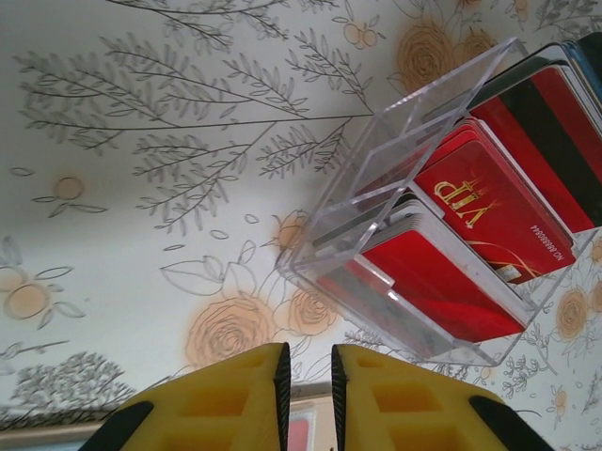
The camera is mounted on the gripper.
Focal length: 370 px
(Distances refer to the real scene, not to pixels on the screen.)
* **line length the point at (68, 246) to the point at (41, 383):** 0.051 metres
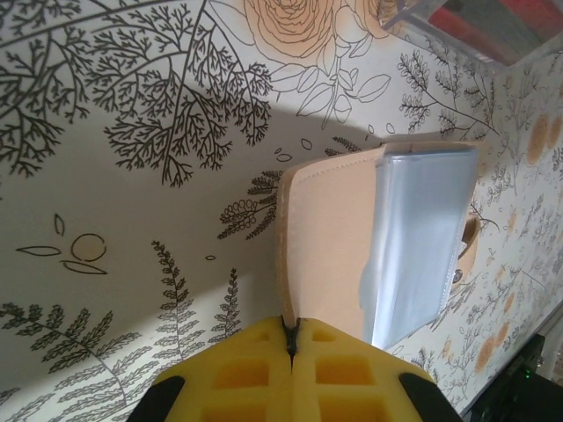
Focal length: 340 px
* **line length the point at (273, 359) to the point at (357, 54):** 0.105 metres
